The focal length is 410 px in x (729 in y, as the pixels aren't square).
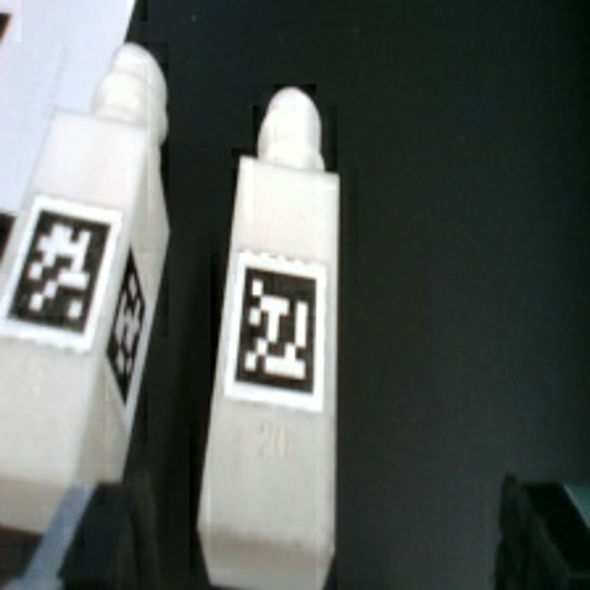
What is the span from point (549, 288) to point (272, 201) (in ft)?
0.356

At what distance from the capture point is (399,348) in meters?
0.142

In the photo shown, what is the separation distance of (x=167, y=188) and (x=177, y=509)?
0.222 feet

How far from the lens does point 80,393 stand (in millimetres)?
96

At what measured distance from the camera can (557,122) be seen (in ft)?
0.605

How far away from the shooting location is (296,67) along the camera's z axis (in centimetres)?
18.0

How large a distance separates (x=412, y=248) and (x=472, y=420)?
0.040 m

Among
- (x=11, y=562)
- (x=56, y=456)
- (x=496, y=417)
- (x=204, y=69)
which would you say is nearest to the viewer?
(x=56, y=456)

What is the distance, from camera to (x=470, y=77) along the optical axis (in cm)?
18.8

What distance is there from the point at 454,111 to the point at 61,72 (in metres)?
0.161

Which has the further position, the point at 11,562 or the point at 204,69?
the point at 204,69

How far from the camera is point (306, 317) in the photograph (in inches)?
4.26

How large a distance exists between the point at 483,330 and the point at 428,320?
20 mm

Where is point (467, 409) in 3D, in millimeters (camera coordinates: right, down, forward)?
(55, 22, 137)

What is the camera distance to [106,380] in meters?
0.105

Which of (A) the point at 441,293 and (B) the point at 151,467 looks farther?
(A) the point at 441,293

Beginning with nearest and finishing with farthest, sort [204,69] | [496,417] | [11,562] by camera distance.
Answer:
1. [11,562]
2. [496,417]
3. [204,69]

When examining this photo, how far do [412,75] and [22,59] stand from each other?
0.161m

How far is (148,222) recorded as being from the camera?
0.125m

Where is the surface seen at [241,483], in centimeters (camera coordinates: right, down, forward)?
(-1.3, 2.4, 9.4)

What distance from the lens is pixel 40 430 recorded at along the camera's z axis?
9.3cm

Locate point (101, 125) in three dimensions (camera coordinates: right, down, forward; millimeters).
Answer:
(-58, -27, 122)

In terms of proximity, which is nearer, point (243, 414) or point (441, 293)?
point (243, 414)
